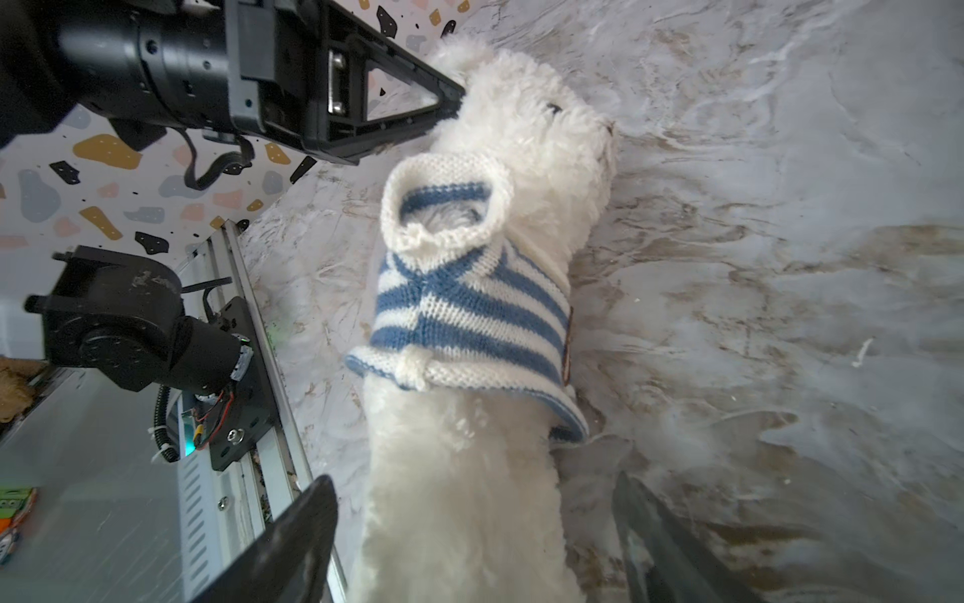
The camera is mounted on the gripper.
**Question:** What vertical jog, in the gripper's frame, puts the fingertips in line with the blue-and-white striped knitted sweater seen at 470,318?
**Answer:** It's 24 mm up.

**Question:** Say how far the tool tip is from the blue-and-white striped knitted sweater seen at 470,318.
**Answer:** 54 mm in a straight line.

